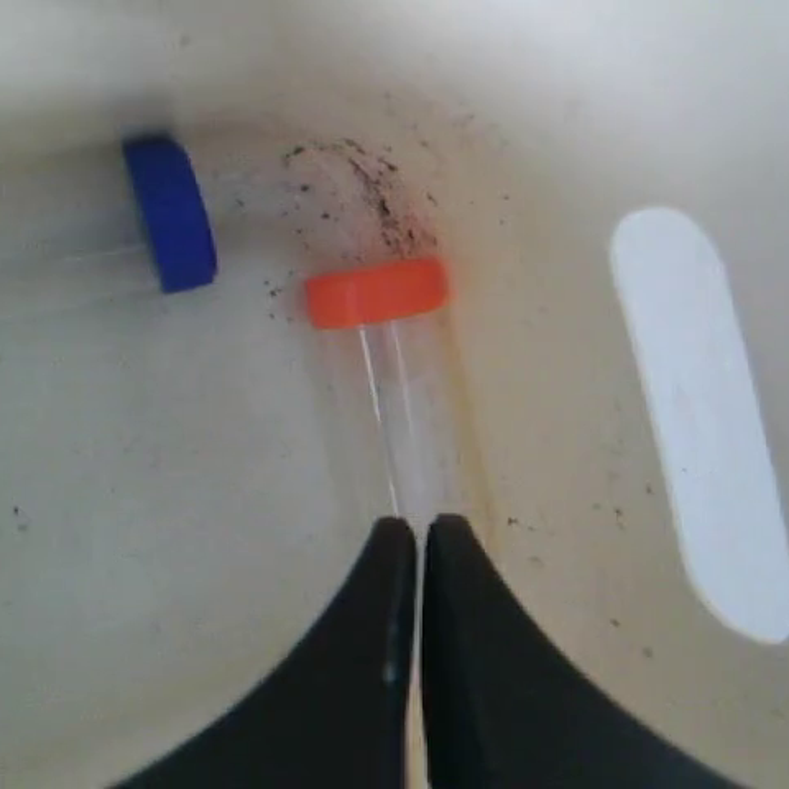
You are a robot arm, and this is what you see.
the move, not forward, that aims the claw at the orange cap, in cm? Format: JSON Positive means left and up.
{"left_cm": 0.7, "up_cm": 1.7}
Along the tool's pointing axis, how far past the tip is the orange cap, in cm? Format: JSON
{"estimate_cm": 9.8}
